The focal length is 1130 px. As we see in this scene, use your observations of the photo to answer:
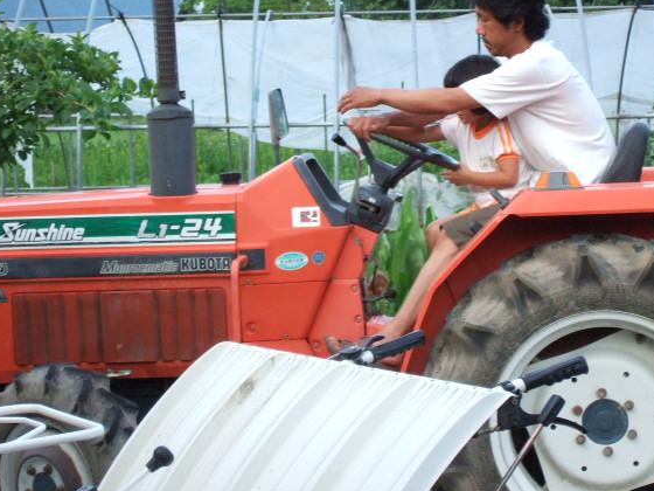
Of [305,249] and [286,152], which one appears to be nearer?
[305,249]

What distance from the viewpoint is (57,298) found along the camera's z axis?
4.42 meters

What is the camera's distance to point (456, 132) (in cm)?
449

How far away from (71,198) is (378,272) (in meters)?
1.28

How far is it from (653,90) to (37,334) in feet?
37.3

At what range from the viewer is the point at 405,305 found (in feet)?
13.4

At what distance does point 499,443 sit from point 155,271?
5.11 feet

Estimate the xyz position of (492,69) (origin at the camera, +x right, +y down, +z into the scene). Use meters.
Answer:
(0.66, -0.70, 4.51)

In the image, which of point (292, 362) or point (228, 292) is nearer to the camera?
point (292, 362)

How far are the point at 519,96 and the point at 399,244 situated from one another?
3569 mm

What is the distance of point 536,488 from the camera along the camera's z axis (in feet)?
11.6

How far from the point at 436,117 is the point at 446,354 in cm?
125

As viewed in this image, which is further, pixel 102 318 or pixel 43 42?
pixel 43 42

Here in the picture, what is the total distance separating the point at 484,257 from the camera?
3.86 m

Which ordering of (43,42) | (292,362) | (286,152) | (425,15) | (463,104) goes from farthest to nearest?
(425,15) → (286,152) → (43,42) → (463,104) → (292,362)

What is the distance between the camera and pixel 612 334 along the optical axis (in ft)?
11.9

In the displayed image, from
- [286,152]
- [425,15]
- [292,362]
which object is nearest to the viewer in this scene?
[292,362]

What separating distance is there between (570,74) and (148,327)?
1.85 meters

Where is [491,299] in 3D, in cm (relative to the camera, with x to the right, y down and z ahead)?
(52, 17, 357)

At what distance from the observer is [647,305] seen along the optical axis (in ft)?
11.5

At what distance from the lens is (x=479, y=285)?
143 inches

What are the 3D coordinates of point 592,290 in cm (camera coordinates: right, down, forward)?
(83, 14, 352)

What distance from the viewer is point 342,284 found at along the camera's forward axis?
4269mm
